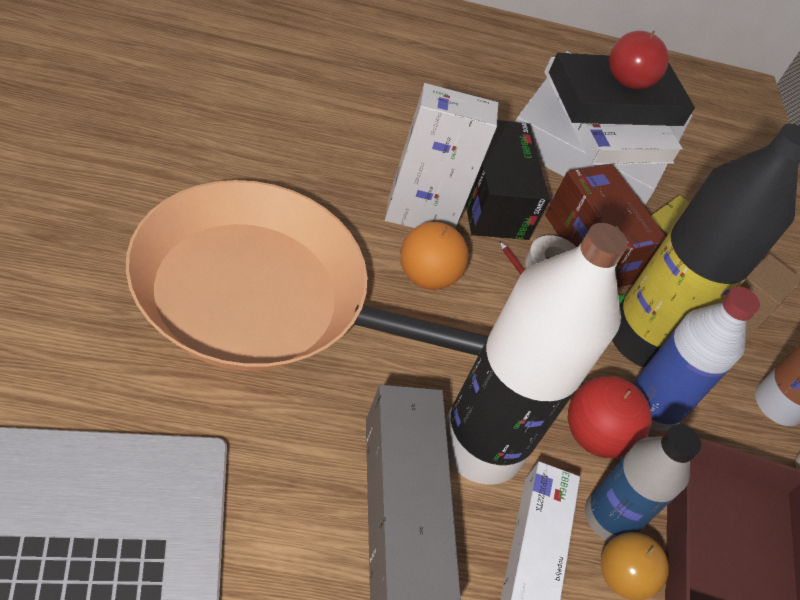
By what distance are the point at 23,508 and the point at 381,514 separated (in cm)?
29.5

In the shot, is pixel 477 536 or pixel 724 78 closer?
pixel 477 536

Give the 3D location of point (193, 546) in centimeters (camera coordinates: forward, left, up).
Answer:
(75.6, 17.3, -20.6)

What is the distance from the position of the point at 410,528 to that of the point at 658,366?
32.2cm

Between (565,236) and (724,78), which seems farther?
(724,78)

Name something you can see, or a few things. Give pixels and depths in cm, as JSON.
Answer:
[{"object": "pan", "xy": [258, 278], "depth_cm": 95.3}, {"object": "box", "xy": [508, 186], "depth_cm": 102.9}]

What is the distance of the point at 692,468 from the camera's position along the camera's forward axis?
932mm

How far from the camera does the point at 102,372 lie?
849 millimetres

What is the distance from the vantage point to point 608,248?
0.651m

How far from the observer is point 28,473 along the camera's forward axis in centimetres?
76.2

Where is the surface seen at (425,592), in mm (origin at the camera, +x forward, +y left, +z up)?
(720, -20, -233)

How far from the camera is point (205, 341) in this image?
89.1cm

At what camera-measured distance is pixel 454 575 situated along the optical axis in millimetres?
734

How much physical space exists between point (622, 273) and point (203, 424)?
0.506 meters

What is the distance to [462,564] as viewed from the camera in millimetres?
813

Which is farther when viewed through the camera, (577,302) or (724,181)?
(724,181)

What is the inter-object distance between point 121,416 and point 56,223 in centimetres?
24.3

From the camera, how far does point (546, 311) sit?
687mm
